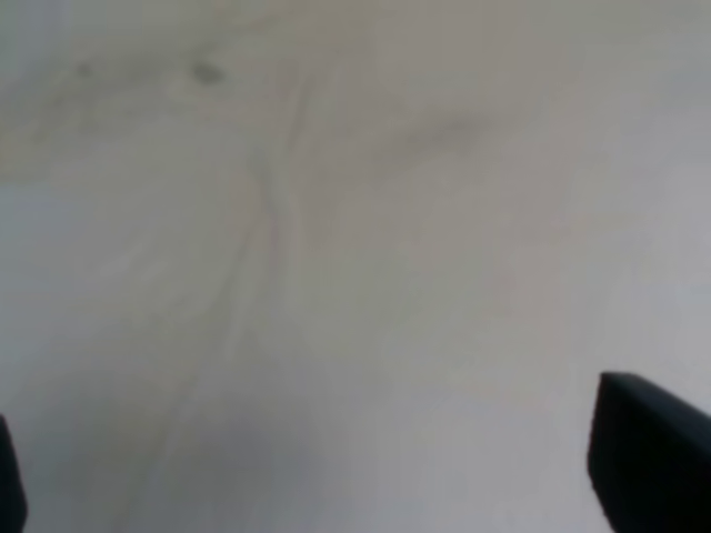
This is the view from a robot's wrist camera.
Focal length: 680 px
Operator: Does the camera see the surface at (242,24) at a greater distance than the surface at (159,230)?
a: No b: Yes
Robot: b
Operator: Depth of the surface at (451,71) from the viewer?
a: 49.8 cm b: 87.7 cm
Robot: a
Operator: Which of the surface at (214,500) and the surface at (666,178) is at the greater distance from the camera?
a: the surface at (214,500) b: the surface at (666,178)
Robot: b
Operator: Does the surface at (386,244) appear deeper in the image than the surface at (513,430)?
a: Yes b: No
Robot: a
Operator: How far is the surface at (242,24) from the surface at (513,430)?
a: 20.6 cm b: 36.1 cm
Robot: b
